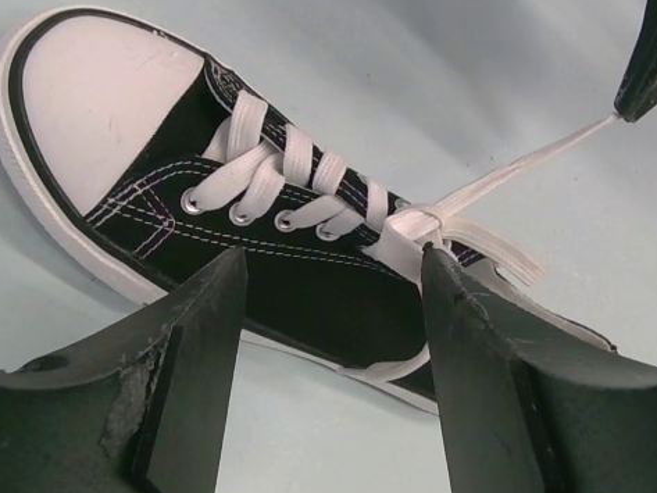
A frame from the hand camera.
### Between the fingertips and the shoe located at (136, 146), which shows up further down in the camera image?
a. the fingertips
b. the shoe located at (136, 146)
a. the fingertips

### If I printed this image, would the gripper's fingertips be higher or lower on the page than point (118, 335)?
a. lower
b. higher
b. higher

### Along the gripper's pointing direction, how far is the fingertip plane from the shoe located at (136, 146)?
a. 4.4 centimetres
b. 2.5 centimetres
a. 4.4 centimetres

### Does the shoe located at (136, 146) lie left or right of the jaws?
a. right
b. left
b. left

